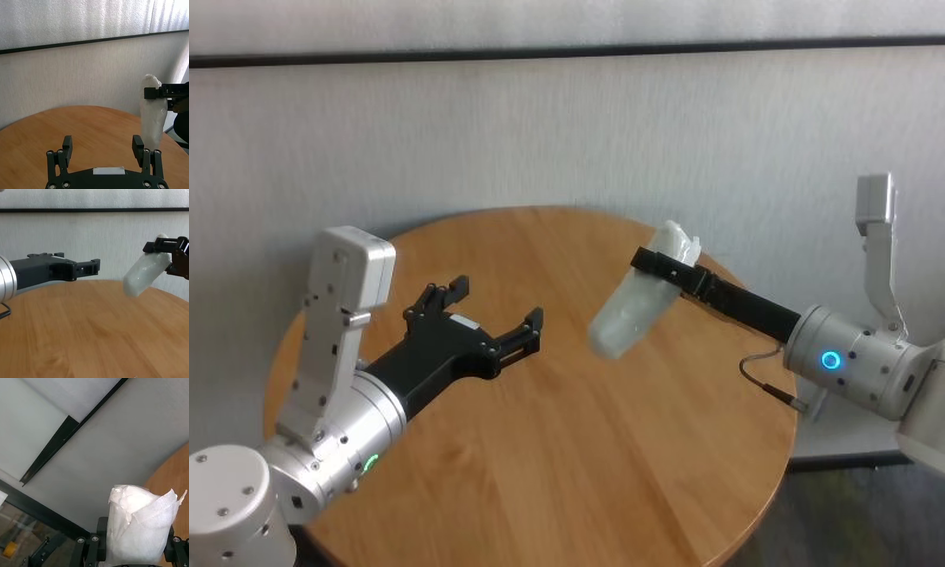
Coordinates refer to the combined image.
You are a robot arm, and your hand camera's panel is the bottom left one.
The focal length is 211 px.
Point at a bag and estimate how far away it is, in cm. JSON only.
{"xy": [137, 524], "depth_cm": 12.7}
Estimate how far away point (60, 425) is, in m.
0.83
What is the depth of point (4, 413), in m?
0.94
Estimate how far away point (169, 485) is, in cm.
53.6
